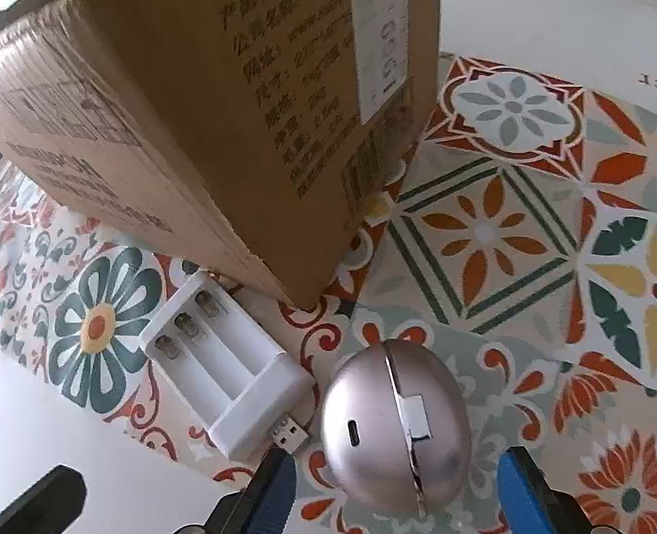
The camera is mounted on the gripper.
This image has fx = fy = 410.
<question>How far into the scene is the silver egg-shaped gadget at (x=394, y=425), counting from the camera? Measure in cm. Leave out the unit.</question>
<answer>12.0</answer>
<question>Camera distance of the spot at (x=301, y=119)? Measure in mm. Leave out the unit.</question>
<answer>112</answer>
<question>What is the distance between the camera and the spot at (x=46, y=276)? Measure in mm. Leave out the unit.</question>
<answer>236</answer>
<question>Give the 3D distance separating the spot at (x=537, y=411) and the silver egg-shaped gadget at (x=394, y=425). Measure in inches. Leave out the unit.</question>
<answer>2.5</answer>
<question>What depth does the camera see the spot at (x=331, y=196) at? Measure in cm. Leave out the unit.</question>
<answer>14.8</answer>
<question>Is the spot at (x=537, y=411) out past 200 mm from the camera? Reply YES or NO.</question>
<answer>NO</answer>
